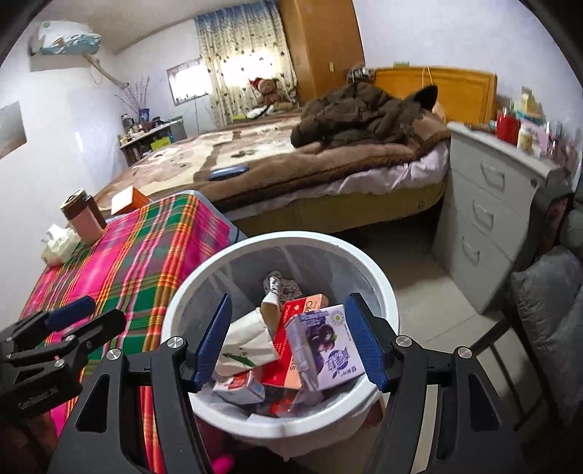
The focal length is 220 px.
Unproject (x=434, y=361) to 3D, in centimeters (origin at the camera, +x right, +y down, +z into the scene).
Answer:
(5.6, 4.5, 6.3)

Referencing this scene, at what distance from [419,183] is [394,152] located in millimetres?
131

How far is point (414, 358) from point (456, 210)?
0.800 meters

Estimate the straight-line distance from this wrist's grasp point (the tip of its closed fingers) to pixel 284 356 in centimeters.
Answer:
11.6

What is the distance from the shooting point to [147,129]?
2014 millimetres

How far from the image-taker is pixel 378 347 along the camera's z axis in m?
0.072

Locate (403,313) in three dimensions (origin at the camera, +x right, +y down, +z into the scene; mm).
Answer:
(415, 248, 685)

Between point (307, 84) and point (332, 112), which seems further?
point (307, 84)

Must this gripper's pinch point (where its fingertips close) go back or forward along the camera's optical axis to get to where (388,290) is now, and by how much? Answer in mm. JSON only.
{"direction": "forward", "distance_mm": 64}

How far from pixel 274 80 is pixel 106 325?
2688 mm

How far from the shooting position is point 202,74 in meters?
1.930

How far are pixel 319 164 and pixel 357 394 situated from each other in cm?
59.5

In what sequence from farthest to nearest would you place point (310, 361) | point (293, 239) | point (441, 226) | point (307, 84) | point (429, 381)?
point (307, 84) → point (441, 226) → point (293, 239) → point (310, 361) → point (429, 381)

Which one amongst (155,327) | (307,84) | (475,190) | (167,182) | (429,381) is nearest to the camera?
(429,381)

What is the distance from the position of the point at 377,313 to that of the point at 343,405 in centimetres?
10.3

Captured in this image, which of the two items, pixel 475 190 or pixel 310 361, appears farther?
pixel 475 190

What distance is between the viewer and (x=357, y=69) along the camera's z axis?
4.504 ft

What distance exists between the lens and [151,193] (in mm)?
736

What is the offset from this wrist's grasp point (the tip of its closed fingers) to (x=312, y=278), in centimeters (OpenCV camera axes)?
(3.6, 1.2, 17.2)

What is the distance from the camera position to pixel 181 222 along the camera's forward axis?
385 millimetres

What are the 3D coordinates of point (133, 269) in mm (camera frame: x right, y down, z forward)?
(-239, 42, 294)

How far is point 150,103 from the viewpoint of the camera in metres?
1.975

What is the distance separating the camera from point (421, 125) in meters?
0.604

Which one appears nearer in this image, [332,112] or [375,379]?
[375,379]

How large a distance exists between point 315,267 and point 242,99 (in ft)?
8.488

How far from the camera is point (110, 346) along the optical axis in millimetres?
185

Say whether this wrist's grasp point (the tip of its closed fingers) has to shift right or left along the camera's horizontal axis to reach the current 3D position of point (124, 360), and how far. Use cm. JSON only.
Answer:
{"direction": "left", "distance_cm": 6.1}
